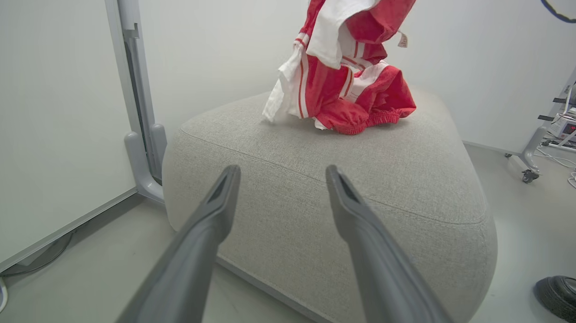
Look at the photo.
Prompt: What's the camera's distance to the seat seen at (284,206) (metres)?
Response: 0.314 m

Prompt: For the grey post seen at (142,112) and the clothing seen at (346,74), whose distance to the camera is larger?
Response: the grey post

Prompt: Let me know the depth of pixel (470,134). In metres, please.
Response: 1.199 m

